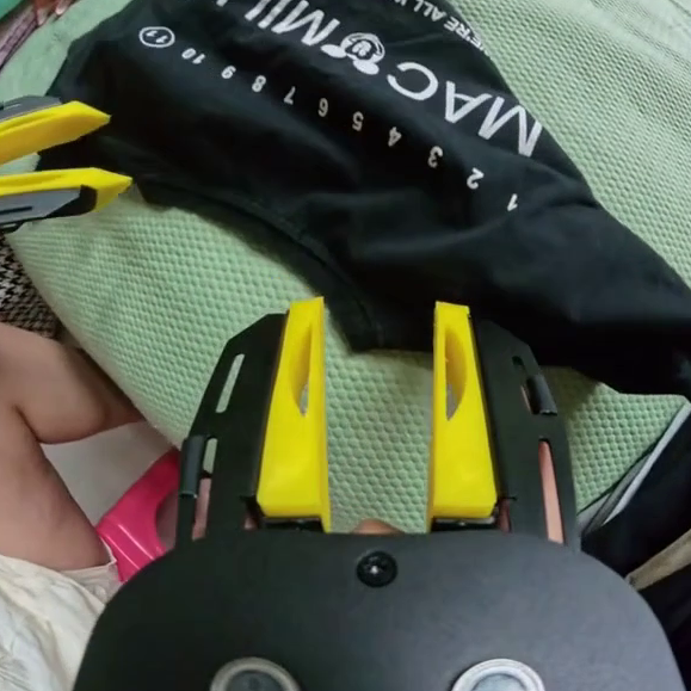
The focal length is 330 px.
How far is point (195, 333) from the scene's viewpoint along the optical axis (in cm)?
25.5

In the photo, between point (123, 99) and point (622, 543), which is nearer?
point (622, 543)

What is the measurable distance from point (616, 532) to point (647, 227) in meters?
0.248

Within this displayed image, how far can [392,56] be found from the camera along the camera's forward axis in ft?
0.695

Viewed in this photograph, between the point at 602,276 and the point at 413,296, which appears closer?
the point at 602,276

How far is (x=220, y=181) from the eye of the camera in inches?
9.42

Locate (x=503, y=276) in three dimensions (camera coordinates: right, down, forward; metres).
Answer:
(0.092, -0.040, 0.178)

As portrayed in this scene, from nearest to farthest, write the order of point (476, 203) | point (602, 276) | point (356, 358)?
point (602, 276) → point (476, 203) → point (356, 358)

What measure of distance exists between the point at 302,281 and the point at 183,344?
0.372 ft

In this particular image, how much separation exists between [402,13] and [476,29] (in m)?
0.070

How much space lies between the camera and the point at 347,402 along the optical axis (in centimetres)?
23.6

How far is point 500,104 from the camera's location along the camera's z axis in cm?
19.9

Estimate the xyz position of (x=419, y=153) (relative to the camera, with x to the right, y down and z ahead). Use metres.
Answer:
(0.047, -0.128, 0.195)

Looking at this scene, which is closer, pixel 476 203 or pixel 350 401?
pixel 476 203

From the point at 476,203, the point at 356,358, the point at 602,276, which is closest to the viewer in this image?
the point at 602,276

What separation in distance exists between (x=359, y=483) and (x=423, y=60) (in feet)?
1.131

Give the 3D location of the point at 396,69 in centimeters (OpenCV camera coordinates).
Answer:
(3.5, -22.2, 21.1)

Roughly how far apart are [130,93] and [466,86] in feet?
0.974

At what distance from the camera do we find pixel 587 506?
0.703 feet

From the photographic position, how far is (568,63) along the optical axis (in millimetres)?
189

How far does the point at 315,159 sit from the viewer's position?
216mm

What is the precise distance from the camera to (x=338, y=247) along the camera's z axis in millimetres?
228

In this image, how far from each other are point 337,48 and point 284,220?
154 mm
